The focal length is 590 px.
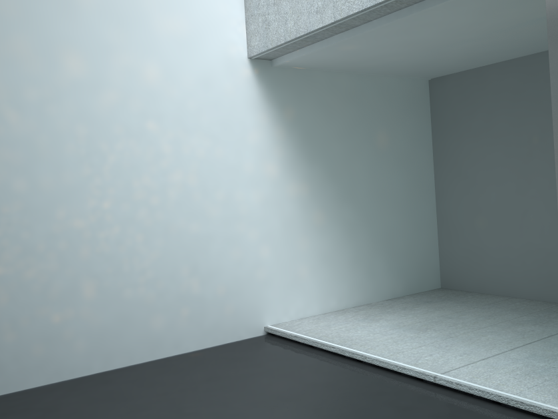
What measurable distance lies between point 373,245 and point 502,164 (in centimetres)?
130

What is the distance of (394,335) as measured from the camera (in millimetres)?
4012

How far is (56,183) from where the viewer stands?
12.1ft

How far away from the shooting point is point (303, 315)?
4.74 m

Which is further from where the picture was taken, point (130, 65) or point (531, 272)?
point (531, 272)

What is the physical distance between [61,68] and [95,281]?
4.46 feet

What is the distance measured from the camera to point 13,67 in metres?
3.56

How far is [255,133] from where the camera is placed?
450 centimetres

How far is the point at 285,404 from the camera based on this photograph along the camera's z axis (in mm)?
3045

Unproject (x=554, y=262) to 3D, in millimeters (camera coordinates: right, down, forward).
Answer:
(2194, 424, 4638)

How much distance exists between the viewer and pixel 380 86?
5226mm

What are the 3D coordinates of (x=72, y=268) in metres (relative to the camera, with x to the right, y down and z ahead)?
(-1.29, 0.37, 3.75)

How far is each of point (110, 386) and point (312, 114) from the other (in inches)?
100

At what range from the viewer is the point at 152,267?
13.3ft

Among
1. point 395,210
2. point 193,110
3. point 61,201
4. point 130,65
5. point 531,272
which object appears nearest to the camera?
point 61,201

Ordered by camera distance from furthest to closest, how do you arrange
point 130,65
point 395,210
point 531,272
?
1. point 395,210
2. point 531,272
3. point 130,65

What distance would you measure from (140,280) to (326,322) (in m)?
1.45

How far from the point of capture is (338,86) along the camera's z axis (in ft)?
16.3

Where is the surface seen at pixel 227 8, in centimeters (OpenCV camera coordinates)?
(-39, -150, 437)

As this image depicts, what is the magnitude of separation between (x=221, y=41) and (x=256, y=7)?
1.18ft

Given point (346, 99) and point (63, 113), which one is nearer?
point (63, 113)

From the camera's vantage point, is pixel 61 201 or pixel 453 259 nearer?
pixel 61 201

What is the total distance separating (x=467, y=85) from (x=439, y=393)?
311 cm
